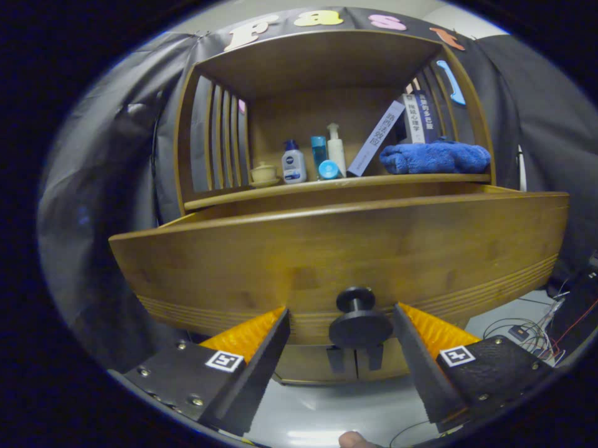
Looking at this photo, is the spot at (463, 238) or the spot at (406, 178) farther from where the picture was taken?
spot at (406, 178)
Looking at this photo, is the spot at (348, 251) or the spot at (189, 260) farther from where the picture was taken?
spot at (189, 260)
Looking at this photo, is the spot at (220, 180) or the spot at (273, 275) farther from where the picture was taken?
spot at (220, 180)
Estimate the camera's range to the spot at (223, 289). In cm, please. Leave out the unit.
15.1
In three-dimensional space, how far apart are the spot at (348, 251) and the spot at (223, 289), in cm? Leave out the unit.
10.6
